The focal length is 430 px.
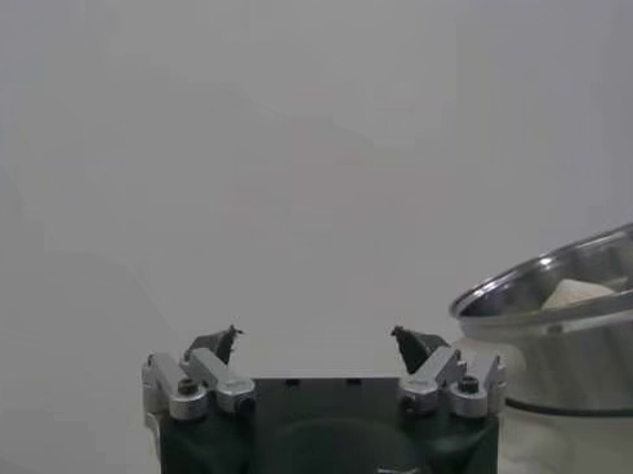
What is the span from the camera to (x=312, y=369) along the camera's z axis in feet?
2.04

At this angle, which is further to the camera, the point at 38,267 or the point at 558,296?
the point at 38,267

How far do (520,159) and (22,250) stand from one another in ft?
2.48

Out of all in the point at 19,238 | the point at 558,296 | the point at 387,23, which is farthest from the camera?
the point at 387,23

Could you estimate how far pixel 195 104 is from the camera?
0.61 metres

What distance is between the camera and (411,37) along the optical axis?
0.67 metres

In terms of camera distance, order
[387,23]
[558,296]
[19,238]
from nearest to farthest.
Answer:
[558,296] → [19,238] → [387,23]

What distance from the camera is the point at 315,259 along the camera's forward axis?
2.054ft

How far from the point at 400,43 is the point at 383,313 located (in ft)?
1.36

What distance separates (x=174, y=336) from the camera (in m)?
0.60

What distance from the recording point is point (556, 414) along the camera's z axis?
0.988 ft

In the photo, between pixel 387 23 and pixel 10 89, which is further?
pixel 387 23

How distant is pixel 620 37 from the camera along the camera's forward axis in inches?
28.28

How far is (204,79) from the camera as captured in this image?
0.61m

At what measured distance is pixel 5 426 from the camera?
0.57 meters

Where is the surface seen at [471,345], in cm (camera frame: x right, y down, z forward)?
(12.8, 9.1, 35.9)

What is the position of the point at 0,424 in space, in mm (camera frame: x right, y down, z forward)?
(-445, 264, 567)

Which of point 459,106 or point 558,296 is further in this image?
point 459,106

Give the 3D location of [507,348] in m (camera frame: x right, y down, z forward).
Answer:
(0.142, 0.083, 0.322)

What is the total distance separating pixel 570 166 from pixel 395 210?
11.64 inches

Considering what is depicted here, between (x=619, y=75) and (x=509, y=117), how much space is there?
8.04 inches

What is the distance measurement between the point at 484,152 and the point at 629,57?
30.2 centimetres

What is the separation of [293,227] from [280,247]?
0.117 feet
